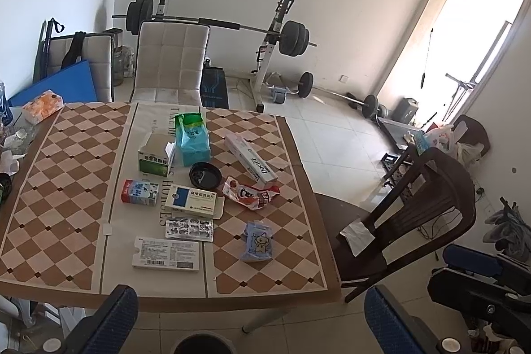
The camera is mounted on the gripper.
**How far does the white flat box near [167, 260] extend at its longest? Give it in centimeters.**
Approximately 13 cm

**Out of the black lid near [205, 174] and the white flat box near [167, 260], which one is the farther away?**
The black lid

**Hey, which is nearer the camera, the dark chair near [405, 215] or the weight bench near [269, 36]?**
The dark chair

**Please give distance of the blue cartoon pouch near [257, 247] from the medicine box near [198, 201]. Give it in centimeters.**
Approximately 18 cm

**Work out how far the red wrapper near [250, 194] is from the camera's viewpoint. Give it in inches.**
Approximately 29 in

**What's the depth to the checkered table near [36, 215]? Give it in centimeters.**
Approximately 50 cm

